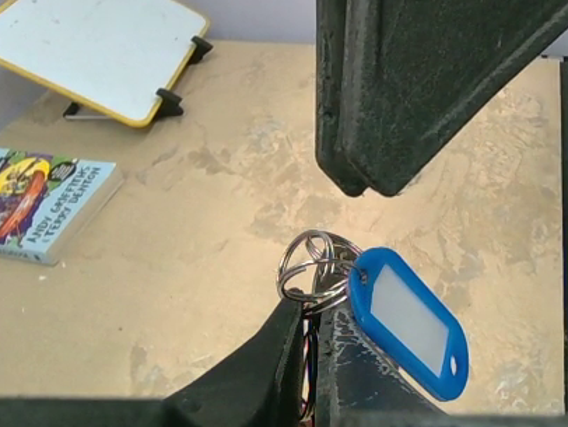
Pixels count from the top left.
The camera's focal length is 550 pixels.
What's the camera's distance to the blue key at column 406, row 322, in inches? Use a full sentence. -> The distance between the lens and the blue key at column 406, row 322 is 4.9 inches.
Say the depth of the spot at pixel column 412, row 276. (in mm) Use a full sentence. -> Relative to the camera, the spot at pixel column 412, row 276 sits at a depth of 129 millimeters.
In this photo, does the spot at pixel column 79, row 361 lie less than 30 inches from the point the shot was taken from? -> Yes.
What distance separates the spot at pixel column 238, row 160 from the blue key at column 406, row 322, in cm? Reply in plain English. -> Straight-line distance, the spot at pixel column 238, row 160 to the blue key at column 406, row 322: 52.5 centimeters.
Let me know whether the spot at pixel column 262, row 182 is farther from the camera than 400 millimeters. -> Yes.
